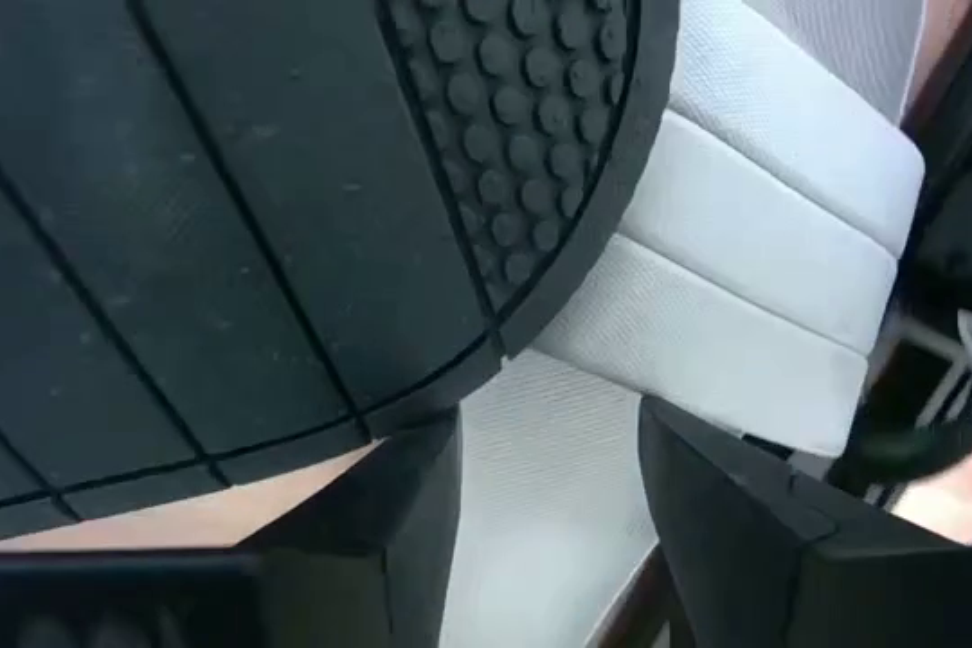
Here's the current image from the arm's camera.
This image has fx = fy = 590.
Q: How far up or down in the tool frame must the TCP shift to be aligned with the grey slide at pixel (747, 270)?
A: Move 2.4 centimetres up.
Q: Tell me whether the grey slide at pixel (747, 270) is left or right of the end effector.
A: It's right for the grey slide at pixel (747, 270).
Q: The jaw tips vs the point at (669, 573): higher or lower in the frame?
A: The jaw tips are higher in the frame.
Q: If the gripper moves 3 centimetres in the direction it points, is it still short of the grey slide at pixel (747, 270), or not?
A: no
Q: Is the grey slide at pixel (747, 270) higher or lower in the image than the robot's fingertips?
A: The grey slide at pixel (747, 270) is higher in the image.
